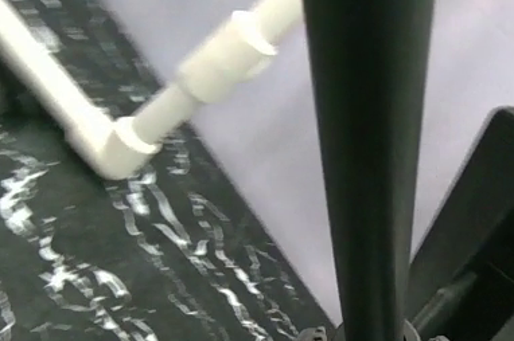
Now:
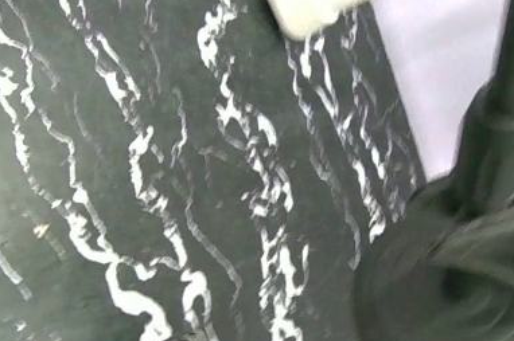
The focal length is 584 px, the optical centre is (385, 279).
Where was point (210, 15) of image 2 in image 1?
[10, 179]
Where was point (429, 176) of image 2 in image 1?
[306, 277]
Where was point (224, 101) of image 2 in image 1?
[49, 266]
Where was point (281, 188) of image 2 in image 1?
[145, 339]
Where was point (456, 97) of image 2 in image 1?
[307, 192]
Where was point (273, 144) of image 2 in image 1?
[122, 295]
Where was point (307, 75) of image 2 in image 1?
[142, 213]
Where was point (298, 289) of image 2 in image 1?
out of view
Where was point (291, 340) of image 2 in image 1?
out of view
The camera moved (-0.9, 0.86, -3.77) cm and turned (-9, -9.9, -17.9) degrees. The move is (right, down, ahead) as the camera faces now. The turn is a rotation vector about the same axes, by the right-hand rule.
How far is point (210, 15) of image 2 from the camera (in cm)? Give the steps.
Match in image 1: (10, 179)
Lens distortion: too large to triangulate
Depth by eye: about 44.2 cm
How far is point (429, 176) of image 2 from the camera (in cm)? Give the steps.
Match in image 1: (306, 277)
Lens distortion: small
Without the rotation = (306, 277) rotated by (9, 9.9, 17.9) degrees = (424, 177)
Disparity in x = 424 - 429 = -5 px, too small to triangulate
Depth by eye: about 67.2 cm
